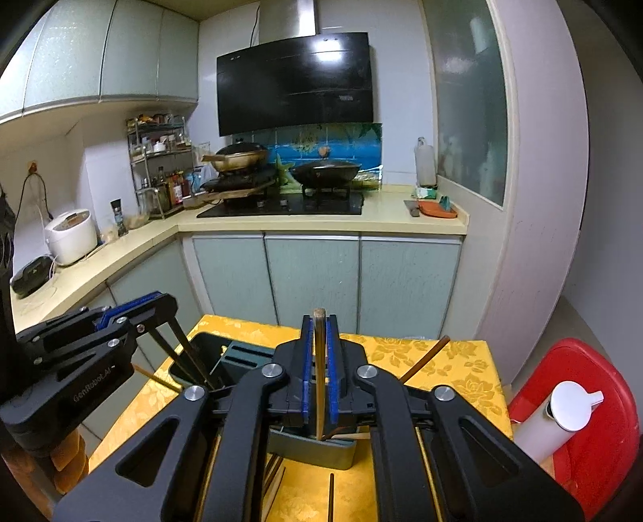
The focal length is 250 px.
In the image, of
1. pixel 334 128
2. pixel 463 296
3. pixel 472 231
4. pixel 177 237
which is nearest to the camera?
pixel 472 231

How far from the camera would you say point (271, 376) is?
0.072 meters

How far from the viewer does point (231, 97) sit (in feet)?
3.510

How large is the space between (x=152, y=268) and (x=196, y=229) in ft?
0.854

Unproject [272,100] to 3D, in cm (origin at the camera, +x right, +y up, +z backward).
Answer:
(-24.5, 83.9, -106.2)

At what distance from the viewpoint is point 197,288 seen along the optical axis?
114.6cm

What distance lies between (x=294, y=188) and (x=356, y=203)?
0.502 meters

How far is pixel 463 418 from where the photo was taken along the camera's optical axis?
5.0 centimetres

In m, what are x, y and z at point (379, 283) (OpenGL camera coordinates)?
(0.231, -0.076, -0.937)

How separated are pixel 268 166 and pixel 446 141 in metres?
0.921

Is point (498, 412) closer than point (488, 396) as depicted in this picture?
Yes

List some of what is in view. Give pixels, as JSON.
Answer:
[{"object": "red plastic stool", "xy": [603, 386]}, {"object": "white bottle", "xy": [563, 414]}, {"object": "brown chopstick", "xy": [320, 361]}]

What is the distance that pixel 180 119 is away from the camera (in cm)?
118.6

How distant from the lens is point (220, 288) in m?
1.110

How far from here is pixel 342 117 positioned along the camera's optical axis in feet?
3.475

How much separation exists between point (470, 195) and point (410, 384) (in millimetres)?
681

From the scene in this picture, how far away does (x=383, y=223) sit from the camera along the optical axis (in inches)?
32.56

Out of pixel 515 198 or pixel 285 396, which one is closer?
pixel 285 396
